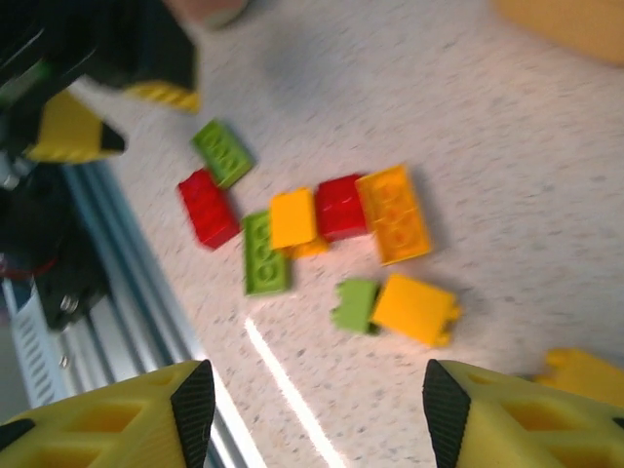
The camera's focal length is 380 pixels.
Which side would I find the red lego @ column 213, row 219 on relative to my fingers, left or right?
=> left
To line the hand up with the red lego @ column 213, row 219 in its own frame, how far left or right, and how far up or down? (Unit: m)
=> left by 0.082 meters, then down by 0.048 meters
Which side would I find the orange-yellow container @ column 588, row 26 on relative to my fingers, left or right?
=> right
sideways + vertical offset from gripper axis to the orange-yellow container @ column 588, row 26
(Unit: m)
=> right by 0.156 meters, then up by 0.085 meters
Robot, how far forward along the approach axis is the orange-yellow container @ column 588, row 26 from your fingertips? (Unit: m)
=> 0.181 meters
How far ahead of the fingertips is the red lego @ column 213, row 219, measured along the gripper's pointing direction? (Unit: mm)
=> 208 millimeters
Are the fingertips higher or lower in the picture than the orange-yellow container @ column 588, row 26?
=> lower
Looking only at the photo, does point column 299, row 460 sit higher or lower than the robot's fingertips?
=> lower
